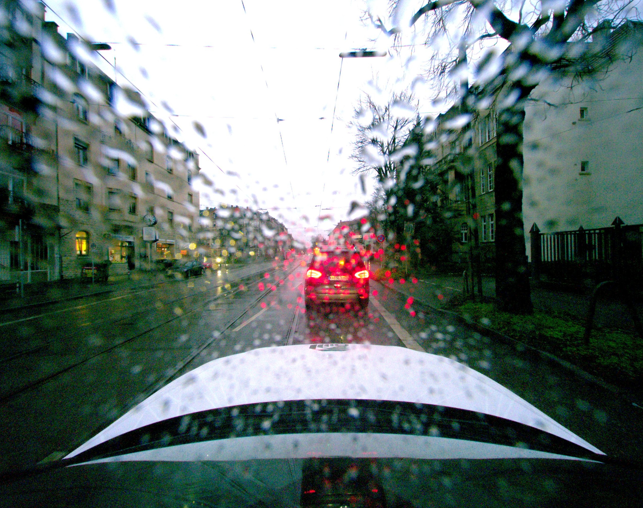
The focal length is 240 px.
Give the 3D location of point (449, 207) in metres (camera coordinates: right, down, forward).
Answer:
(11.66, -4.13, 21.57)

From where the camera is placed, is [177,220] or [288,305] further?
[177,220]

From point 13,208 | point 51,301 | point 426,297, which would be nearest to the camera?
point 426,297

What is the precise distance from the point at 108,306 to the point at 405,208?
65.0 feet

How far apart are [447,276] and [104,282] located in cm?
2132

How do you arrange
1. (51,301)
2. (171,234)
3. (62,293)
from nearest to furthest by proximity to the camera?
1. (51,301)
2. (62,293)
3. (171,234)

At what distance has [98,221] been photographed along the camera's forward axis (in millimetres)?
20168

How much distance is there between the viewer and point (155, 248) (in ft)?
89.7

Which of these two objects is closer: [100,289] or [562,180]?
[100,289]

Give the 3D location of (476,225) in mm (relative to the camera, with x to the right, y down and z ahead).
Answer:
(4180, -747, 6395)

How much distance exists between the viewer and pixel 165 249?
102ft

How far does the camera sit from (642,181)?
1438 cm

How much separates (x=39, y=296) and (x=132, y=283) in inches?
234

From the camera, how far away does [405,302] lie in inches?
307

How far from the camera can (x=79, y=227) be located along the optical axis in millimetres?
18592

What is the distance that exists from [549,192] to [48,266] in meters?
35.0

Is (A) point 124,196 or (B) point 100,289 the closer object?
(B) point 100,289

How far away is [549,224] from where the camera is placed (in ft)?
55.1

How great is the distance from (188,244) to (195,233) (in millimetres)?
3891

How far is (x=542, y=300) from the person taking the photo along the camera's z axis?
6643 millimetres

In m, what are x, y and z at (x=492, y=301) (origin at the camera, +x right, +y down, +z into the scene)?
(4.20, 1.15, 5.84)

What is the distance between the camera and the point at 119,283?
15635mm

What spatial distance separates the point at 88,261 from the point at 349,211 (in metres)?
27.8
